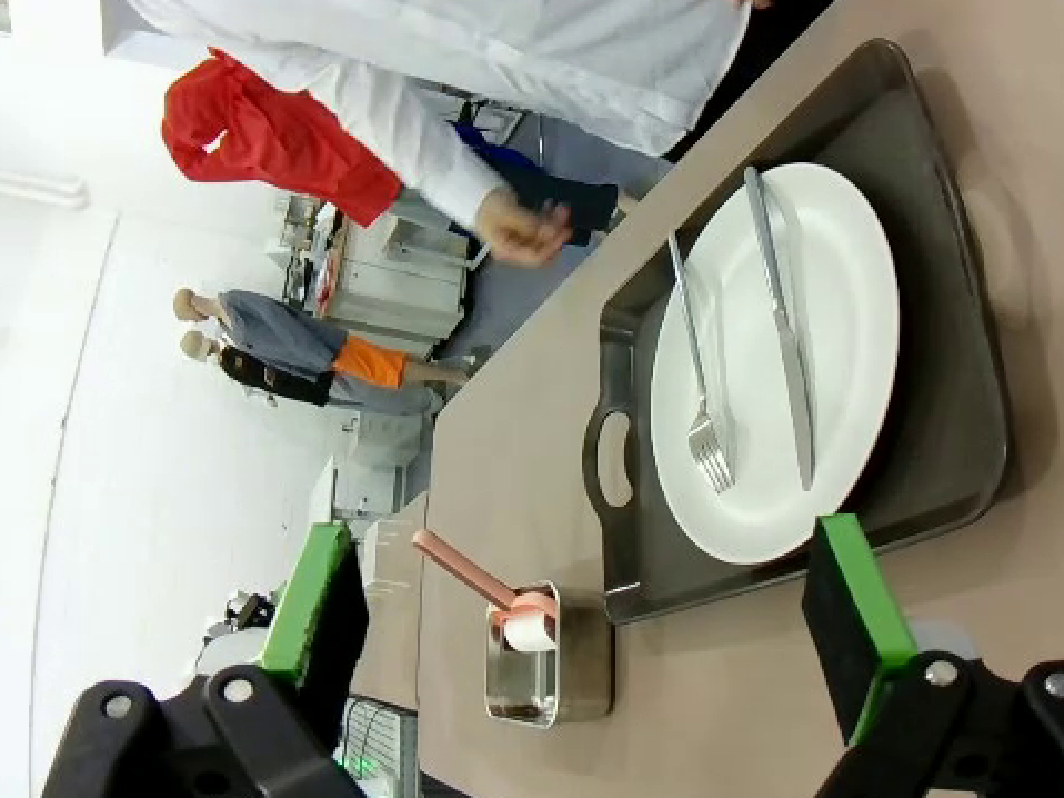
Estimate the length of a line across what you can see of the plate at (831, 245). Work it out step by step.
Real size ≈ 25.5 cm
Edges: (735, 563), (814, 164)
Apparent size = √((814 − 735)² + (563 − 164)²) = 407 px
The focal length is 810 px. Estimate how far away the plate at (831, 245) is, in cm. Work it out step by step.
Distance from the camera = focal length × real size / apparent size = 810 × 25.5 / 407 = 50.7 cm
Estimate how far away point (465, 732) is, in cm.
94.0
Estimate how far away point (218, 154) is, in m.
2.363
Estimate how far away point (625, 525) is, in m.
0.646
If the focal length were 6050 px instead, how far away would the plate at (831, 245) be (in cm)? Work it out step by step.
Distance from the camera = focal length × real size / apparent size = 6050 × 25.5 / 407 = 379.1 cm
